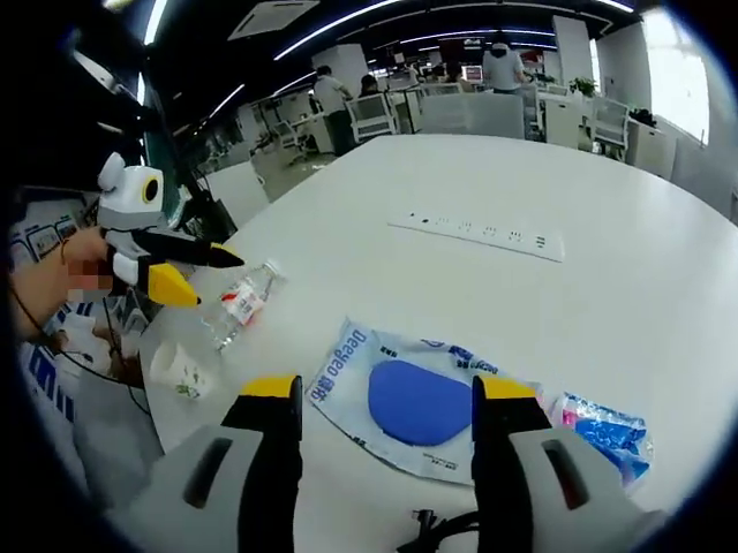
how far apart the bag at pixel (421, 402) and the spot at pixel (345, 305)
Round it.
about 16 centimetres
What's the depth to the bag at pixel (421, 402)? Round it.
about 19 centimetres
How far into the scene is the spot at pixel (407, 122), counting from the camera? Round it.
about 313 centimetres
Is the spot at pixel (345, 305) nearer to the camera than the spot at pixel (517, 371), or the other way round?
the spot at pixel (517, 371)
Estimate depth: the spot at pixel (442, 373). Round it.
about 21 centimetres
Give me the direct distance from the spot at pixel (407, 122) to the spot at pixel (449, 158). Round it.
about 315 centimetres
